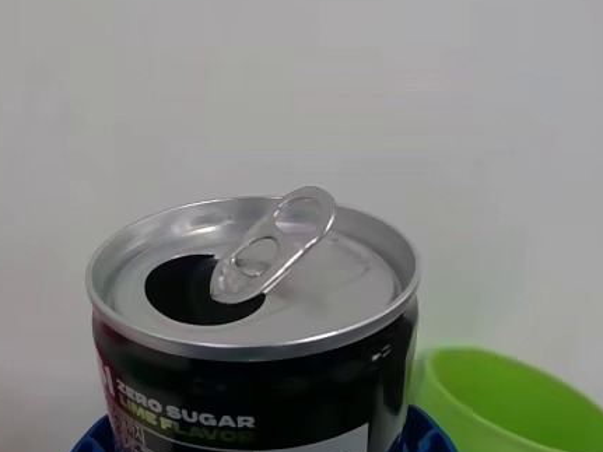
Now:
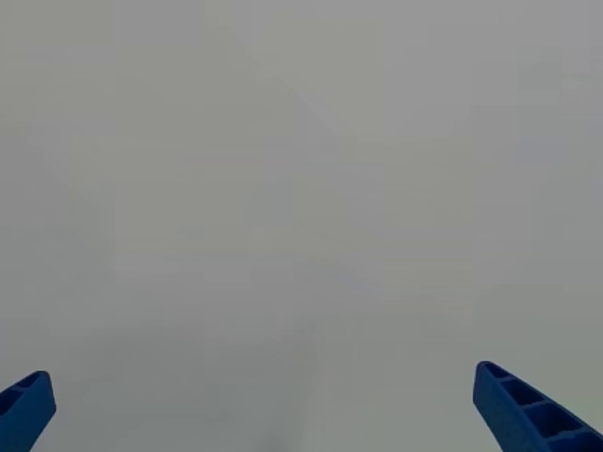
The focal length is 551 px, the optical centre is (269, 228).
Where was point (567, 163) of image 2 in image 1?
[441, 158]
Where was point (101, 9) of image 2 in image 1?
[223, 79]
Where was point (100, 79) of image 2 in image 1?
[221, 111]
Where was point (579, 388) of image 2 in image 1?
[461, 298]
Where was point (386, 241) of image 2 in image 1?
[350, 198]
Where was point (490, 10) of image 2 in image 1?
[396, 80]
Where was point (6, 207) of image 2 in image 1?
[175, 172]
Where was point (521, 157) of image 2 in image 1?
[416, 155]
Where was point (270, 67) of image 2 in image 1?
[296, 107]
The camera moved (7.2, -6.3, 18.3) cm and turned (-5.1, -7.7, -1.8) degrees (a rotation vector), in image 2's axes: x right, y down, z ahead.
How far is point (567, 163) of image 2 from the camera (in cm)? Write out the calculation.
Match in image 1: (441, 158)
Lens distortion: small
With the camera's turn undone = (441, 158) rotated by (5.1, 7.7, 1.8) degrees = (533, 109)
Parallax in y = 109 - 163 = -54 px
Pixels from centre = 109 - 228 = -119 px
Depth = (focal length * move down - pixels from centre * move ahead) / parallax = (551 * (-6.3) - (-119) * 18.3) / (-54) = (-3471.3 - (-2177.7)) / (-54) = -1293.6 / (-54) = 24.0 cm
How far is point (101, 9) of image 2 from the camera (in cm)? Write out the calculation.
Match in image 1: (223, 79)
Lens distortion: small
With the camera's turn undone = (223, 79) rotated by (5.1, 7.7, 1.8) degrees = (303, 25)
Parallax in x = 303 - 101 = 202 px
Pixels from centre = 303 - 269 = 34 px
Depth = (focal length * move right - pixels from centre * move ahead) / parallax = (551 * 7.2 - 34 * 18.3) / 202 = (3967.2 - 622.2) / 202 = 3345 / 202 = 16.6 cm
